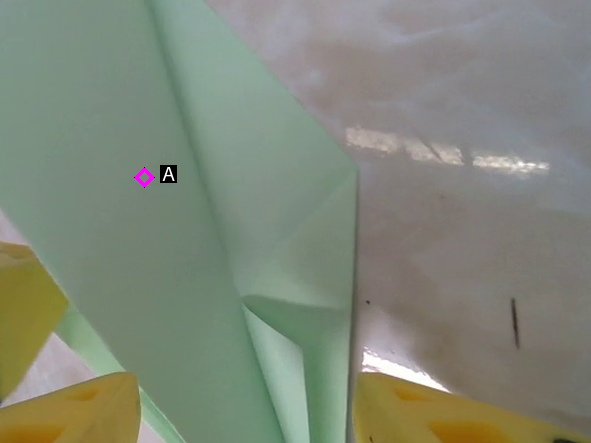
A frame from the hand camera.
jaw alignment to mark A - Left 3.0 cm, up 2.9 cm.
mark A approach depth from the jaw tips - 5.4 cm.
